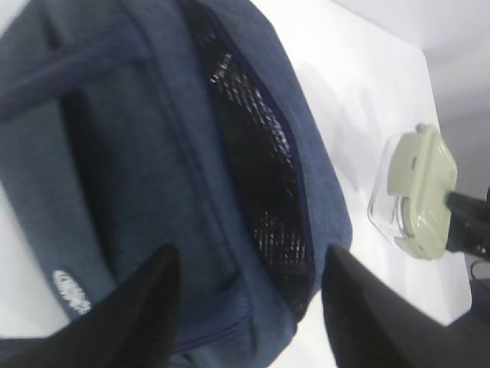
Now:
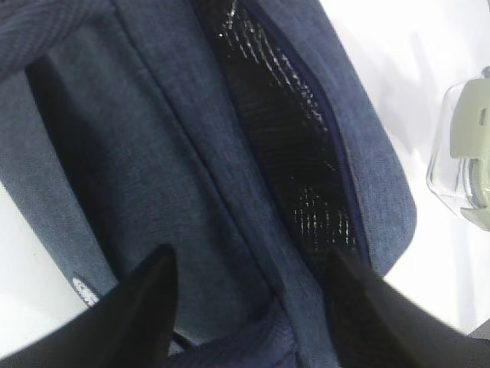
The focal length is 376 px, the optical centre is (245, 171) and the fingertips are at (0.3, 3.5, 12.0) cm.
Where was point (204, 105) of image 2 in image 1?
[201, 128]
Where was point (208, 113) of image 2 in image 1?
[203, 135]
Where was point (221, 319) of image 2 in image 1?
[197, 292]
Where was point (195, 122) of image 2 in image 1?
[195, 139]
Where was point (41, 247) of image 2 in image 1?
[26, 244]
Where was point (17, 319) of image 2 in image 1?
out of view
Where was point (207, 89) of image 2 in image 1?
[204, 117]
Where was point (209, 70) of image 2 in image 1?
[205, 104]
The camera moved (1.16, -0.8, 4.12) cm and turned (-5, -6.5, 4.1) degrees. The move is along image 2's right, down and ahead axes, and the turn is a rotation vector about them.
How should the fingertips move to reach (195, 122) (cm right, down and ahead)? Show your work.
In image 1: (195, 139)
Lens distortion: small
Without the rotation = (195, 139) rotated by (5, 6.5, -4.1) degrees = (234, 108)
Disparity in x = 234 - 195 = 39 px
Pixels from centre = 234 - 245 = -11 px
Depth = (focal length × move right - pixels from centre × move ahead) / disparity = (376 × 1.16 - (-11) × 4.12) / 39 = (436.16 - (-45.32)) / 39 = 481.48 / 39 = 12.3 cm
Right of the camera = (x - centre x) × depth / focal length = (195 - 245) × 12.3 / 376 = -1.6 cm
Down from the camera = (y - centre y) × depth / focal length = (122 - 171) × 12.3 / 376 = -1.6 cm
From the fingertips = (right, down, depth) - fingertips = (-1.6, -1.6, 12.3) - (0.3, 3.5, 12.0) = (-1.9, -5.1, 0.3) cm
Would the fingertips close on that exact spot? no
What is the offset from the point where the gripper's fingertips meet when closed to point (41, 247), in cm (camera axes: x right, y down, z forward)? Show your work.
In image 1: (26, 244)
Lens distortion: small
Without the rotation = (26, 244) rotated by (5, 6.5, -4.1) degrees = (86, 220)
Disparity in x = 86 - 41 = 45 px
Pixels from centre = 86 - 245 = -159 px
Depth = (focal length × move right - pixels from centre × move ahead) / disparity = (376 × 1.16 - (-159) × 4.12) / 45 = (436.16 - (-655.08)) / 45 = 1091.24 / 45 = 24.2 cm
Right of the camera ≈ -13.0 cm
Down from the camera ≈ 4.8 cm
From the fingertips = (right, down, depth) - fingertips = (-13.0, 4.8, 24.2) - (0.3, 3.5, 12.0) = (-13.3, 1.3, 12.2) cm
Would the fingertips close on that exact spot? no
